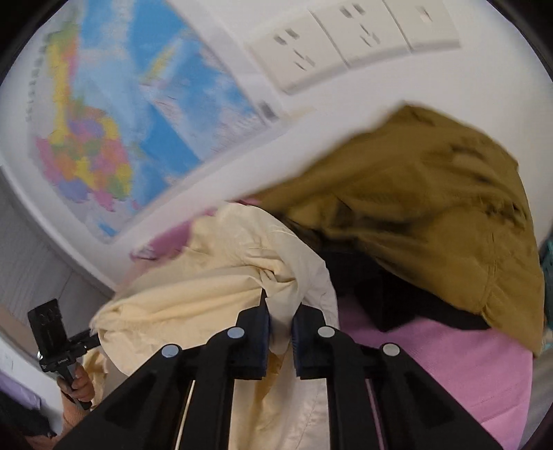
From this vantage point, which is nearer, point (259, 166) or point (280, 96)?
point (280, 96)

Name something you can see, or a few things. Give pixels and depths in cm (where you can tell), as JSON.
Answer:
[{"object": "mustard garment", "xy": [415, 208], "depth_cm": 15.5}, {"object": "pink sheet", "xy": [449, 363]}]

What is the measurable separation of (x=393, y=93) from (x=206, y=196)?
372 mm

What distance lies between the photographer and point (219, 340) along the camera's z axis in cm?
7.2

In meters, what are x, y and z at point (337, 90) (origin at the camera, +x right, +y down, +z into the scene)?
(0.073, -0.177, 0.206)

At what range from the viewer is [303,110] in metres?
0.239

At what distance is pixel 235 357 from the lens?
0.224ft

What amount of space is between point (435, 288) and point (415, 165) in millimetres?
111

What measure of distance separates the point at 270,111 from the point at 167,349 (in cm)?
28.3

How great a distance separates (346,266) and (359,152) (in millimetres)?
125

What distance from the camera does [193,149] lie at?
1.065ft

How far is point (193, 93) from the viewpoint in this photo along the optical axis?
242 mm

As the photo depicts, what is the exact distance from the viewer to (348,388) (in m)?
0.048

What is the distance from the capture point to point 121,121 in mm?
289

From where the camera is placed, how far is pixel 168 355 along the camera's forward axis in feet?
0.202

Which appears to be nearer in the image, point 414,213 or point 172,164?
point 414,213

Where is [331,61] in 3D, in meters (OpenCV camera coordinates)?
(0.063, -0.202, 0.176)

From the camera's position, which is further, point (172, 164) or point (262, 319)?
point (172, 164)
